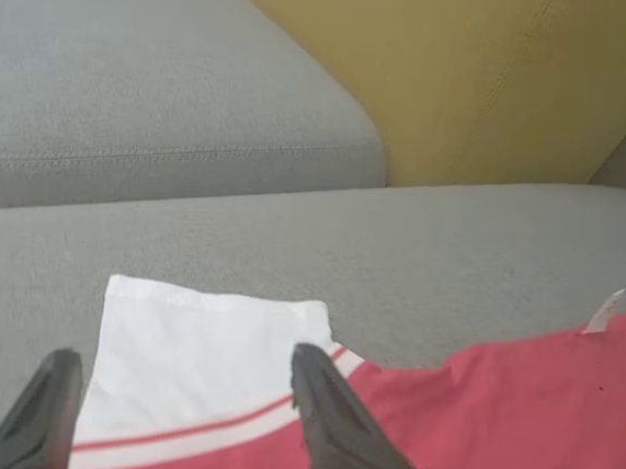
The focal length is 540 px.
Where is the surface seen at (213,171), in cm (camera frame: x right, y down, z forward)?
(-10.4, -6.6, 56.7)

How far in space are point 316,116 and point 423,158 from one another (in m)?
0.158

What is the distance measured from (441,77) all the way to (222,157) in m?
0.292

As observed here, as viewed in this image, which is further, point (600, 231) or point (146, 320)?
point (600, 231)

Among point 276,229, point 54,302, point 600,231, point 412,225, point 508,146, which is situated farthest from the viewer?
point 508,146

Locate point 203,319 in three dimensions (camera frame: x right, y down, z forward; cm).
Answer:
(-6.2, 4.8, 30.4)

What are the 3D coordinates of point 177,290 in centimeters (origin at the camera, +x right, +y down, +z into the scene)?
(-8.1, 3.3, 31.7)

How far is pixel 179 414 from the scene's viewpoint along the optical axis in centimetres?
25.0

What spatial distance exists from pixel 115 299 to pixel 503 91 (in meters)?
0.532

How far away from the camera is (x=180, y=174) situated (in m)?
0.546

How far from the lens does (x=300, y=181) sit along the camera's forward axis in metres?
0.636

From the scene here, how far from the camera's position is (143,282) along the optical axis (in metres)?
0.311

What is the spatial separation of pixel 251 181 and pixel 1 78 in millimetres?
276

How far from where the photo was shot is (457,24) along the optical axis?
2.257 ft

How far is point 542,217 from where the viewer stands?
57.0 centimetres

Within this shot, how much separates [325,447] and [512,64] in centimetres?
65.0

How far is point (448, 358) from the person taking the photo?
1.089 feet

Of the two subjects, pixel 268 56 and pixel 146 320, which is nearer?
pixel 146 320

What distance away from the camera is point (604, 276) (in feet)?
1.646

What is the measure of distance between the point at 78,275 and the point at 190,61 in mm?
396

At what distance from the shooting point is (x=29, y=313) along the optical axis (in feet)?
0.894

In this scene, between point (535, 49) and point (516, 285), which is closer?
point (516, 285)

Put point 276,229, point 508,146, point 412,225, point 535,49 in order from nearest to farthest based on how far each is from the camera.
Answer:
1. point 276,229
2. point 412,225
3. point 535,49
4. point 508,146
